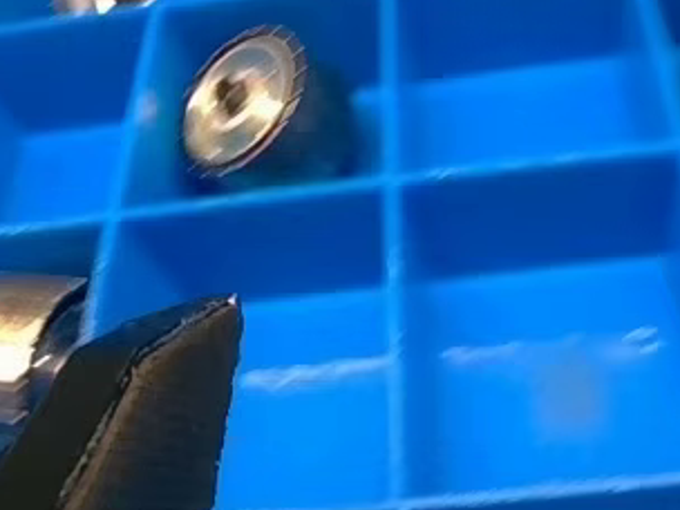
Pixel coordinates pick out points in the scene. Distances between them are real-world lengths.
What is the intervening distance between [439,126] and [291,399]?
6.9cm

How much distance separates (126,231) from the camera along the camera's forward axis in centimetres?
16.9

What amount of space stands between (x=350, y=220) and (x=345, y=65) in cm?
5.0

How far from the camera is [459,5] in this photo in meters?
0.18

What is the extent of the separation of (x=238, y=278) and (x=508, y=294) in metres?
0.05

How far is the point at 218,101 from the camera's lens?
188 mm

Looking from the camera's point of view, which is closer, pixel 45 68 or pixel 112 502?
pixel 112 502

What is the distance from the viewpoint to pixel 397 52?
18.4cm

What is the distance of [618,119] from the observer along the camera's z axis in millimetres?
189

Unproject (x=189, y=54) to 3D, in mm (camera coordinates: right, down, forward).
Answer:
(-33, -44, 196)

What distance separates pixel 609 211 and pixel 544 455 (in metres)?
0.05

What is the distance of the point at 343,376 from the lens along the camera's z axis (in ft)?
0.58

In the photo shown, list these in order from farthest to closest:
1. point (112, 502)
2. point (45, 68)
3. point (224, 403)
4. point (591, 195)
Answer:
point (45, 68), point (591, 195), point (224, 403), point (112, 502)

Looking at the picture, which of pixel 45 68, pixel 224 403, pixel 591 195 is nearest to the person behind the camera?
pixel 224 403

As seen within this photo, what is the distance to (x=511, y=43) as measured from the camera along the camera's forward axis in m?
0.19

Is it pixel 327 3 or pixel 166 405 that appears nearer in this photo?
pixel 166 405

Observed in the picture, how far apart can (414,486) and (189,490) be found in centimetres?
5.8

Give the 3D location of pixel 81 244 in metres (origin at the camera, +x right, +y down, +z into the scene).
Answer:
(-0.048, -0.002, 0.173)

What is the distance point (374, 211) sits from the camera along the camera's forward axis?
0.16 m

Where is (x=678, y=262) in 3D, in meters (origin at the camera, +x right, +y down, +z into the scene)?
(0.062, 0.002, 0.158)

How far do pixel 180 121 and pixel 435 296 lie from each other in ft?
0.22

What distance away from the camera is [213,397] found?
97 millimetres

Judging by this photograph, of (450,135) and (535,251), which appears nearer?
(535,251)
